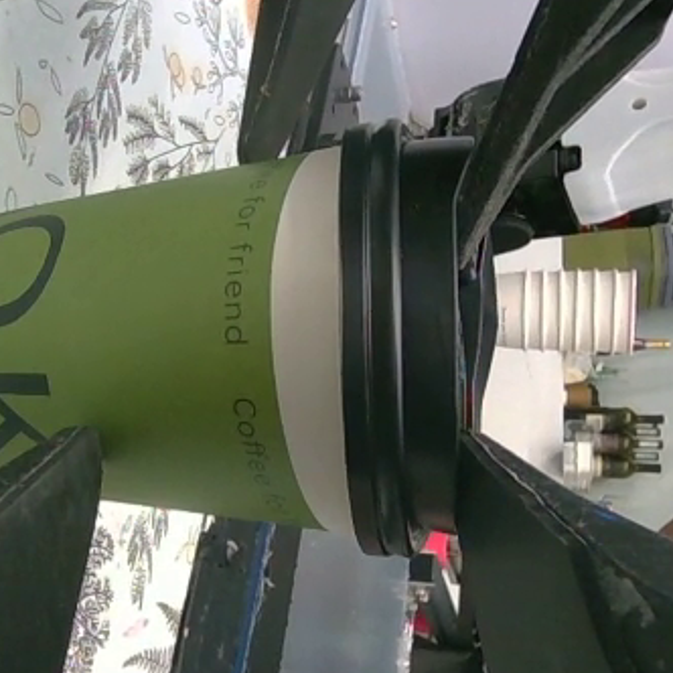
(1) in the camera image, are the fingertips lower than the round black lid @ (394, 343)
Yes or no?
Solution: yes
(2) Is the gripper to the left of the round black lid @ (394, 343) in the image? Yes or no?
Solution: yes
